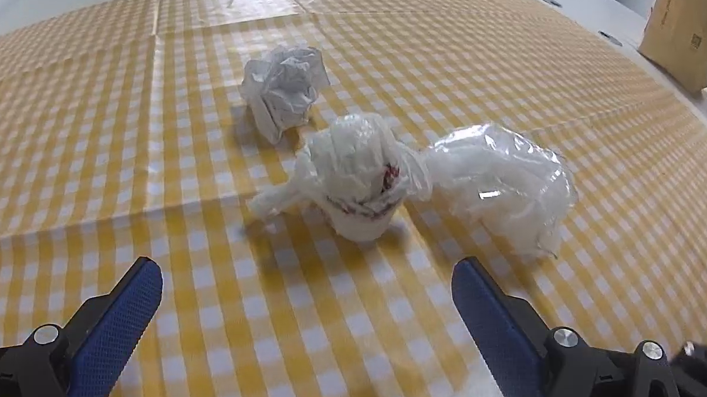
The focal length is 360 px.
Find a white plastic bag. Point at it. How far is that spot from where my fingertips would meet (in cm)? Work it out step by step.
Where the fingertips would meet: at (305, 257), depth ≈ 13.1 cm
White plastic bag: at (283, 82), depth ≈ 22.9 cm
Ahead = object depth − fingertip depth = 22.9 − 13.1 = 9.8 cm
Right of the fingertips ≈ -1.5 cm
Down from the fingertips ≈ -8.7 cm
Straight-line distance = √(ahead² + right² + down²) = √(9.8² + (-1.5)² + (-8.7)²) = 13.2 cm
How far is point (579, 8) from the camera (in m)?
0.70
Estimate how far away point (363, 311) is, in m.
0.16
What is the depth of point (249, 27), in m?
0.40
